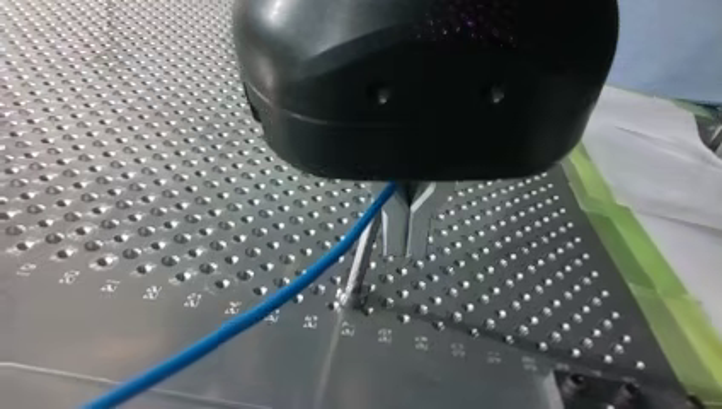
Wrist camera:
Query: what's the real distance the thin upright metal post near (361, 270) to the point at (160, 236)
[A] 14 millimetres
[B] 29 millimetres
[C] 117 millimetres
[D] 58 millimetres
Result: C
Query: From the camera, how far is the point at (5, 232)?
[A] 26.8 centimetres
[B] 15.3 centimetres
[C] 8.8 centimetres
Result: A
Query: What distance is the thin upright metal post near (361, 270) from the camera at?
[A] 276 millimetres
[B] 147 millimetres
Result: A
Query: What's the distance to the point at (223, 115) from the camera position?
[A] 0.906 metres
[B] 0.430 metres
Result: B
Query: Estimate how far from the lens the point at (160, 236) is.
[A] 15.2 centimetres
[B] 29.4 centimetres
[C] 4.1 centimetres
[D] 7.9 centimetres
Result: B
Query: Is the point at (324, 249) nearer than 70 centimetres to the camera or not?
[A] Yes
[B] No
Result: A
